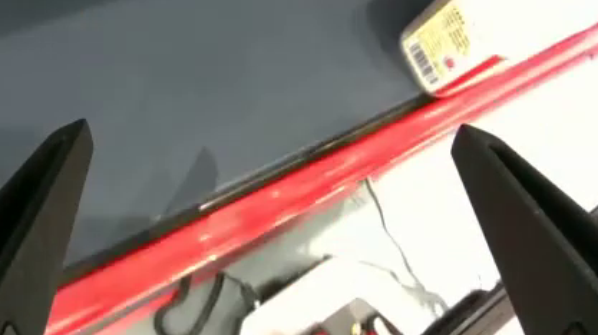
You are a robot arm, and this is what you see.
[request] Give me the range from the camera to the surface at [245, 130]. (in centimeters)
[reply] 29.4 cm
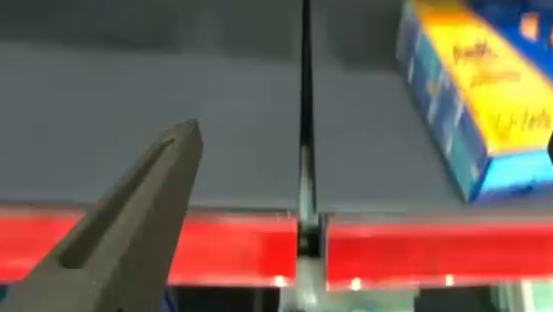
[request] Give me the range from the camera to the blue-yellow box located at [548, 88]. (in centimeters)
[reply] 23.2 cm
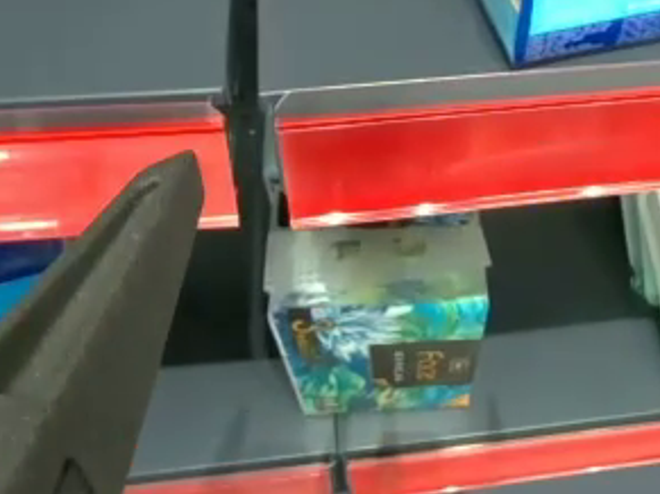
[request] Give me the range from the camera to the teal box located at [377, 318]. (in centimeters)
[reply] 46.1 cm
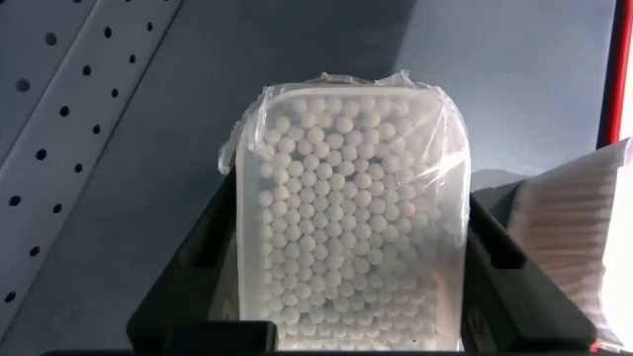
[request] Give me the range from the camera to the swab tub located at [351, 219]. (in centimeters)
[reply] 10.5 cm
